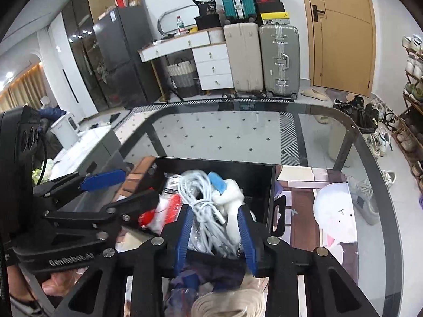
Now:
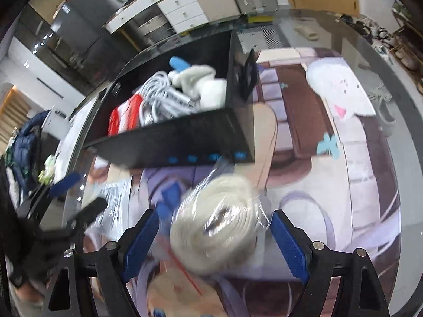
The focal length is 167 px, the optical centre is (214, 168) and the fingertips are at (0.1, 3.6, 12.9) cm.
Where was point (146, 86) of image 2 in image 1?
[187, 185]
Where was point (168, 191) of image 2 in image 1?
[187, 278]
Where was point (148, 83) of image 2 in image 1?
[190, 184]
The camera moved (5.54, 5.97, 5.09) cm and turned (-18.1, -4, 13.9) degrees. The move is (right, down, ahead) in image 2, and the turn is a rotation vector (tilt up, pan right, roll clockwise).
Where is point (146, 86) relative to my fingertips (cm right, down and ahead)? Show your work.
In image 1: (187, 185)
Lens distortion: too large to triangulate
Estimated depth ≈ 17.6 cm
Right of the camera ≈ -8.5 cm
Down from the camera ≈ -10.3 cm
From the fingertips = (right, down, depth) - fingertips = (-8.5, -10.3, 17.6) - (0.1, 3.6, 12.9) = (-8.6, -13.9, 4.7) cm
Between the fingers? no
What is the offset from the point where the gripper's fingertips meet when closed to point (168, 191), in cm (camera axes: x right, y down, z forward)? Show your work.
In image 1: (187, 278)
Lens distortion: large, but it has little effect on this depth
With the camera's turn undone = (187, 278) rotated by (18.1, 4, -13.9) degrees = (219, 215)
Shift in x = 219 - 168 = 51 px
Pixels from centre = 219 - 214 = 5 px
Depth = (focal length * move right - pixels from centre * move ahead) / shift = (167 * 5.54 - 5 * 5.09) / 51 = (925.18 - 25.45) / 51 = 899.73 / 51 = 17.6 cm
Right of the camera ≈ -5.1 cm
Down from the camera ≈ 2.5 cm
From the fingertips = (right, down, depth) - fingertips = (-5.1, 2.5, 17.6) - (0.1, 3.6, 12.9) = (-5.2, -1.1, 4.7) cm
Between the fingers? no
